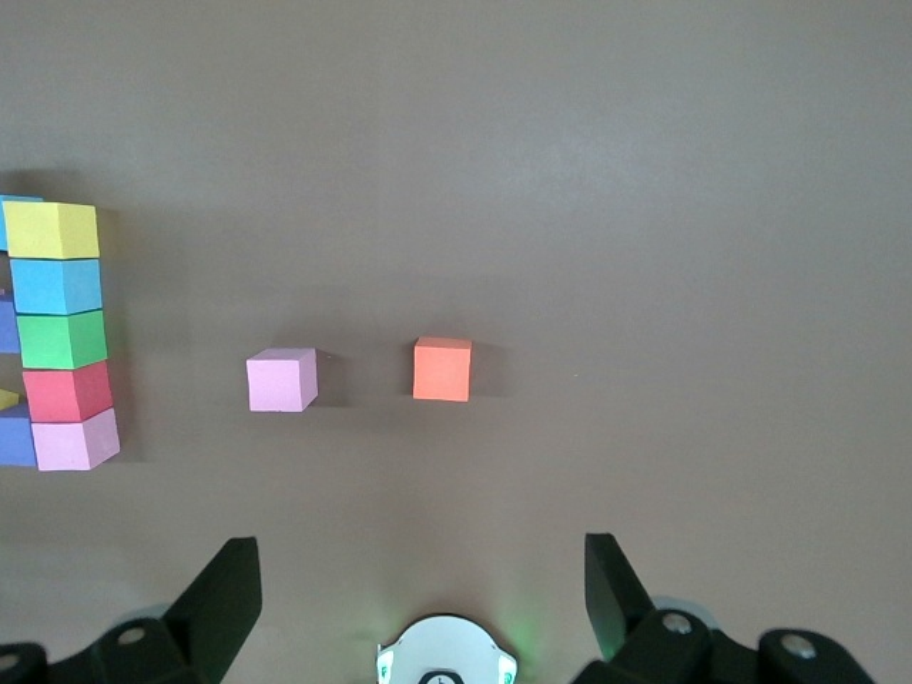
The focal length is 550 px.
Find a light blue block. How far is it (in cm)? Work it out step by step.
Location: (52, 288)
Edges: (56, 261), (56, 314)
Size in the image = 314 − 261 = 53 px
Real size ≈ 5.9 cm
Distance from the camera = focal length × real size / size in the image = 550 × 5.9 / 53 = 61.2 cm
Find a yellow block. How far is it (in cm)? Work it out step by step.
Location: (43, 228)
Edges: (51, 203), (51, 258)
Size in the image = 258 − 203 = 55 px
Real size ≈ 6.0 cm
Distance from the camera = focal length × real size / size in the image = 550 × 6.0 / 55 = 60.0 cm
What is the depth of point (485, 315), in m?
0.655
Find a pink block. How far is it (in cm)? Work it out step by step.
Location: (64, 445)
Edges: (73, 423), (82, 469)
Size in the image = √((82 − 73)² + (469 − 423)²) = 47 px
Real size ≈ 5.7 cm
Distance from the camera = focal length × real size / size in the image = 550 × 5.7 / 47 = 66.7 cm
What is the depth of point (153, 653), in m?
0.099
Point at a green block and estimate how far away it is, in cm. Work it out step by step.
Location: (61, 342)
Edges: (61, 317), (64, 368)
Size in the image = √((64 − 61)² + (368 − 317)²) = 51 px
Real size ≈ 5.9 cm
Distance from the camera = focal length × real size / size in the image = 550 × 5.9 / 51 = 63.6 cm
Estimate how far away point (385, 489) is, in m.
0.705
